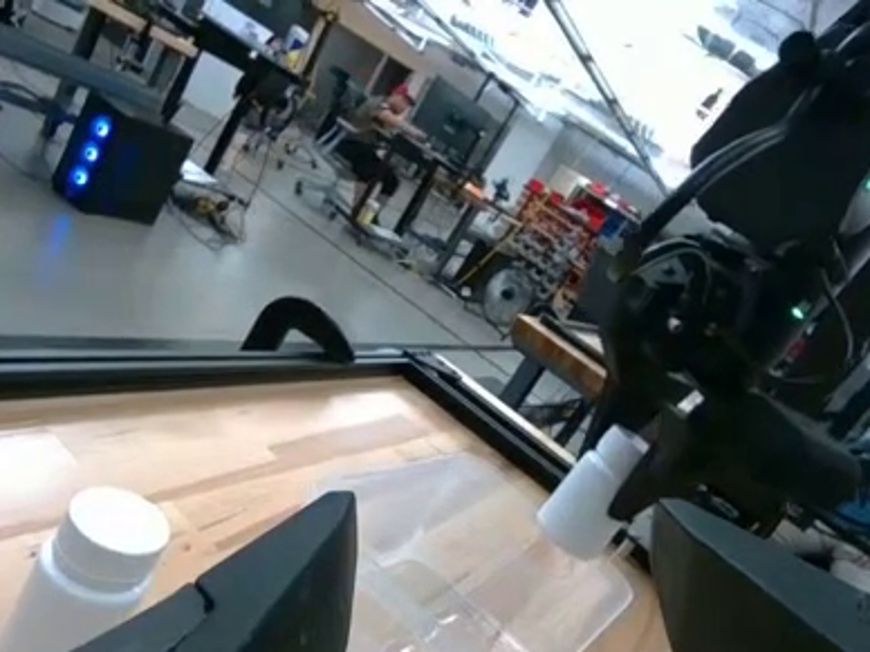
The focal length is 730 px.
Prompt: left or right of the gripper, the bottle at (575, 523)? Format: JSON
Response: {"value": "right"}

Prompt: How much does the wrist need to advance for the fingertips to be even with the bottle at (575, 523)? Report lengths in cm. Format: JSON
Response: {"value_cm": 25.5}

